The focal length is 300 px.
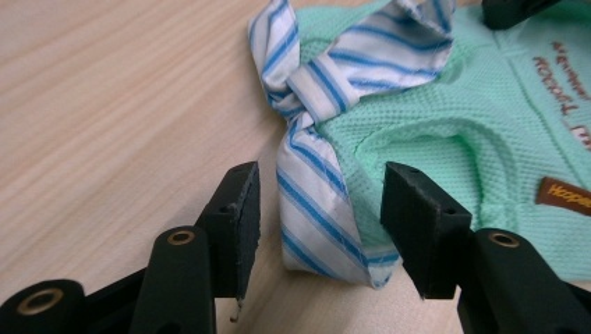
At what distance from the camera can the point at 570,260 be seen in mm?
131

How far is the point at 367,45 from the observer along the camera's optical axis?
0.13m

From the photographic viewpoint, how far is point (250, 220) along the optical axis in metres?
0.09

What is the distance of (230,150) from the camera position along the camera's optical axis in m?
0.14

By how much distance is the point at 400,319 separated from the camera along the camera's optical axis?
117 millimetres

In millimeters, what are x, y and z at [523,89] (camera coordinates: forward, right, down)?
(183, 139, -47)

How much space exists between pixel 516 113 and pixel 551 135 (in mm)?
22

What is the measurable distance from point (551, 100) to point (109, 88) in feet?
0.81

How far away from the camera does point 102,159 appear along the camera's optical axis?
126 mm

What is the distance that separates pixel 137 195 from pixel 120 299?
2.70 inches

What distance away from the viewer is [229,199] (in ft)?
0.25

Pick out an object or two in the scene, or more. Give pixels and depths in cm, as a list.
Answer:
- striped collar (314,202): 10.8 cm

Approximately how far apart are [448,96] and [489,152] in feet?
0.10

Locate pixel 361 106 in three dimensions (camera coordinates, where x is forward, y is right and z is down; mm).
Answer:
(129, 28, -26)

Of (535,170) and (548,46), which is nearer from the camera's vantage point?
(535,170)

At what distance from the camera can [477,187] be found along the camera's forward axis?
0.14 meters

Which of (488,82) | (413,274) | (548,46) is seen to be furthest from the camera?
(548,46)
